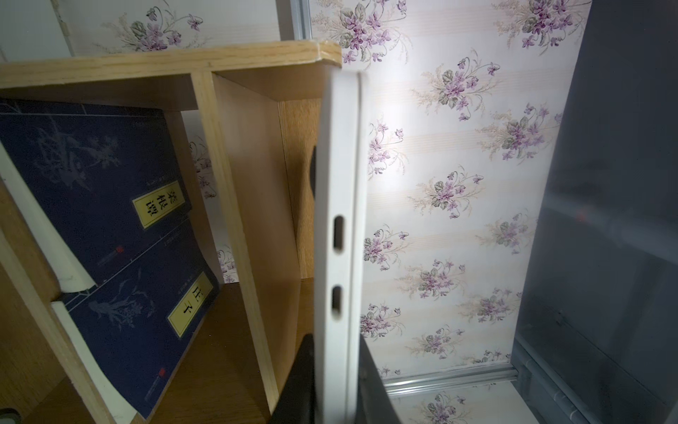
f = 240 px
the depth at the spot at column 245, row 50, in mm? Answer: about 132 millimeters
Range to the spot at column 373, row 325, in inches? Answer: about 27.0 inches
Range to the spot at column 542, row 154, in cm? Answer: about 56.0 centimeters
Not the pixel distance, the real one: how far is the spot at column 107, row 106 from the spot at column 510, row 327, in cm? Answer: about 100.6 centimeters
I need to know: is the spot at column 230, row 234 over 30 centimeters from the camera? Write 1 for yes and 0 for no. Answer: 0
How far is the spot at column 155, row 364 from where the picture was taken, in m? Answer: about 0.246 meters
